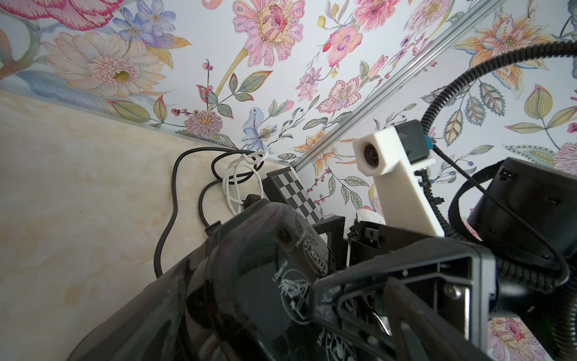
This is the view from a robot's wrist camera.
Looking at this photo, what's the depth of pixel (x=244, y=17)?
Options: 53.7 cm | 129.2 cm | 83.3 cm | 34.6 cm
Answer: 34.6 cm
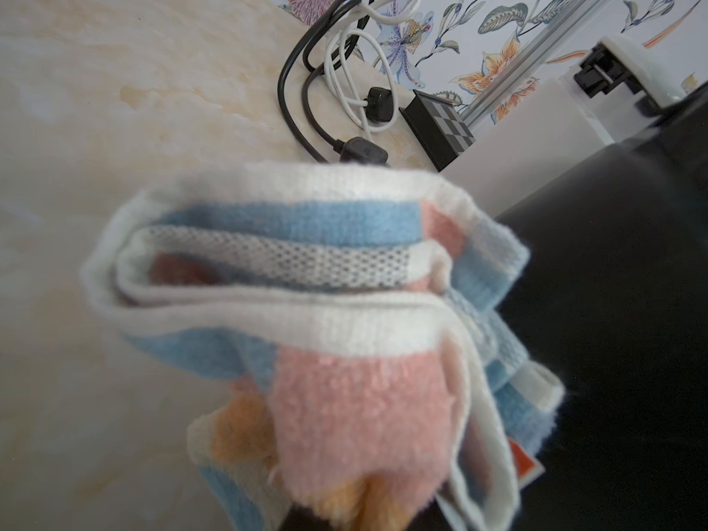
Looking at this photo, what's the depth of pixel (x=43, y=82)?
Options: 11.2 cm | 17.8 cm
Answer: 17.8 cm
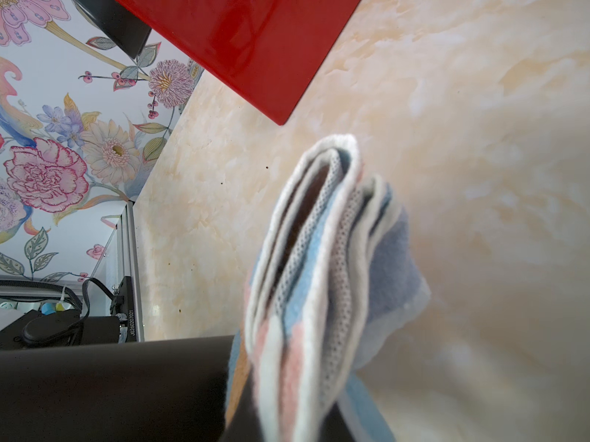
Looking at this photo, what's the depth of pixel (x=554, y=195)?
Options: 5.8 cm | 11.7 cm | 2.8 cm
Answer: 11.7 cm
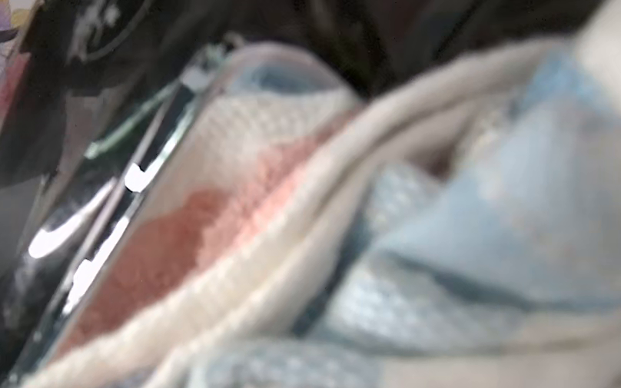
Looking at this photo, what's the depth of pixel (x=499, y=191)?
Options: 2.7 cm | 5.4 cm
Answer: 5.4 cm
